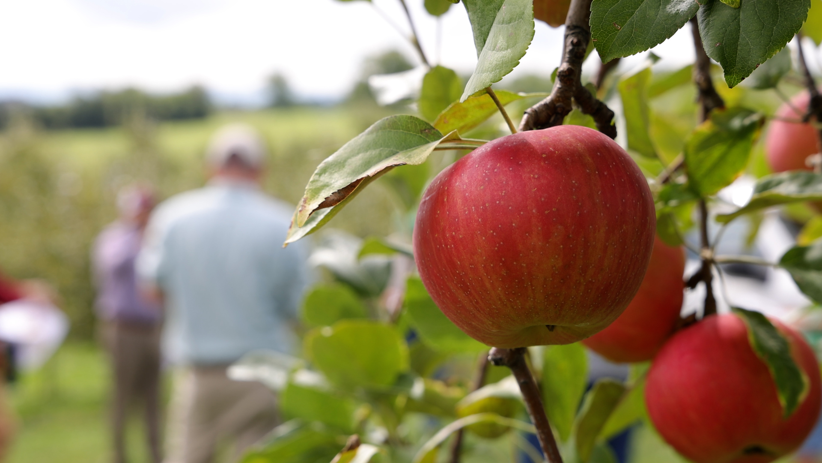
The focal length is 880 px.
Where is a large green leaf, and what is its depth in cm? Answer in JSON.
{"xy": [362, 166], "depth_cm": 28.5}
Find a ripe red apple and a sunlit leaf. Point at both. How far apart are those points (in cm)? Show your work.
Ripe red apple: at (535, 237), depth ≈ 27.5 cm
Sunlit leaf: at (776, 358), depth ≈ 35.2 cm
Difference in the image plane ≈ 11.8 cm
Depth difference = 35.2 − 27.5 = 7.7 cm
Straight-line distance = √(difference in the image plane² + depth difference²) = √(11.8² + 7.7²) = 14.1 cm
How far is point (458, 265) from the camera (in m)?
0.288
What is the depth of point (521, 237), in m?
0.277
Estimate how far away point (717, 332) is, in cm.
37.3
